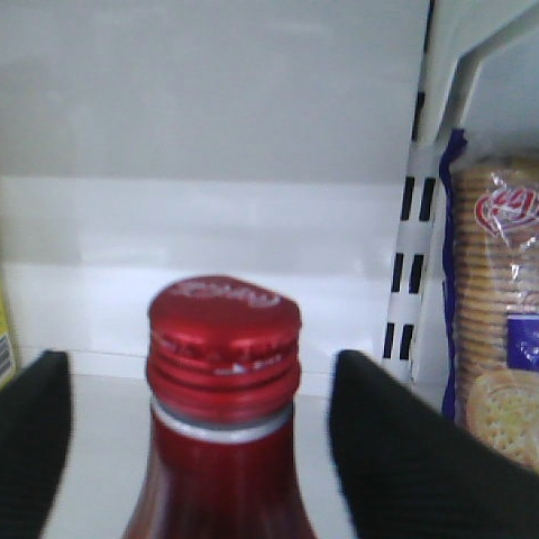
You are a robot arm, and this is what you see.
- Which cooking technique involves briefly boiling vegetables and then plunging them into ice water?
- Blanching
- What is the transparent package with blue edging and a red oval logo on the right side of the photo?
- It is a packet of round biscuits.
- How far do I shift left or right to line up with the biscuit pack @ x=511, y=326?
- right: 0.146 m
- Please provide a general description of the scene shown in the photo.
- A bottle with a red screw cap stands between two dark, blurred gripper fingers in front of white shelving. A clear packet of round biscuits is visible on the right, and part of a yellow item with a barcode appears at the left edge.
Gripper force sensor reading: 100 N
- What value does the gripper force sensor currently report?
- 100 N
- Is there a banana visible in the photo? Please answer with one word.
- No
